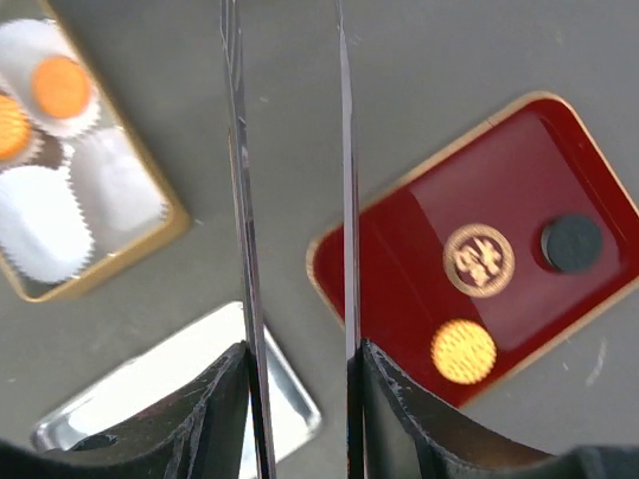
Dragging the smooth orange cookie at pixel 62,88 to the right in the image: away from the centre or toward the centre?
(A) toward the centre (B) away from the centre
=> A
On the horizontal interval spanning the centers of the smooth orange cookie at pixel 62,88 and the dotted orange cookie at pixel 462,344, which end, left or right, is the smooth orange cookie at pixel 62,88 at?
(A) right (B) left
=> B
